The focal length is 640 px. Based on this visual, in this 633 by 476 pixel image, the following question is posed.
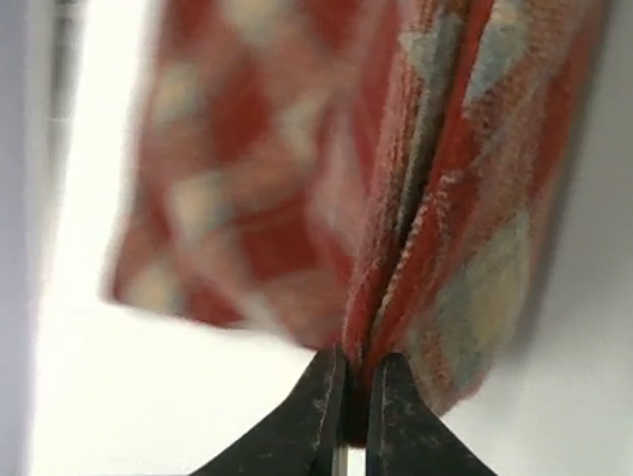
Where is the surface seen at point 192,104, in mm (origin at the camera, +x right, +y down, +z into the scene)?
(-71, -77, 394)

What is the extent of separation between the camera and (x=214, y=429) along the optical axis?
113 millimetres

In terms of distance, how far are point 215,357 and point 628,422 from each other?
0.250 metres

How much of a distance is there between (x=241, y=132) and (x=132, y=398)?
0.715 ft

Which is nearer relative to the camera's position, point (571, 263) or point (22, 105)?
point (571, 263)

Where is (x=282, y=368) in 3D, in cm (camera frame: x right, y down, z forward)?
(-1.8, 7.3, 35.7)

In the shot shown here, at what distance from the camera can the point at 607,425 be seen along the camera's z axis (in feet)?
0.756

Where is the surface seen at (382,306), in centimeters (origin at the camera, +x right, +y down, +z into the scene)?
(1.4, 1.5, 13.7)

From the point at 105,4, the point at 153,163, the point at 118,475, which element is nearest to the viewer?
the point at 118,475

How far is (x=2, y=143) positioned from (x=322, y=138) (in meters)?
0.350

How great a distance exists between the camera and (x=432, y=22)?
0.459ft

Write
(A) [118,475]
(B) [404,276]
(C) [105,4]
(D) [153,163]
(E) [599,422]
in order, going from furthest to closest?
1. (C) [105,4]
2. (D) [153,163]
3. (E) [599,422]
4. (B) [404,276]
5. (A) [118,475]

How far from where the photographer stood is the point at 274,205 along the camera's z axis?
0.350 m

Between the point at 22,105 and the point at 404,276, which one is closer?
the point at 404,276

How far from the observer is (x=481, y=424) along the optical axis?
0.853ft

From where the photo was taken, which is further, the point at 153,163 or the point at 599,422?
the point at 153,163

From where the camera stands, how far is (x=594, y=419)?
0.234 m

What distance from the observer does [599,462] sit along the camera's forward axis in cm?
7.6

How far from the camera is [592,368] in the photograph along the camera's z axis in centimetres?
23.7

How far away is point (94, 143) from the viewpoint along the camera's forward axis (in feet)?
1.681

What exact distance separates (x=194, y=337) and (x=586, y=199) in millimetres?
264

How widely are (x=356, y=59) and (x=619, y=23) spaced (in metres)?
0.120

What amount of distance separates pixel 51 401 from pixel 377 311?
49.3 cm
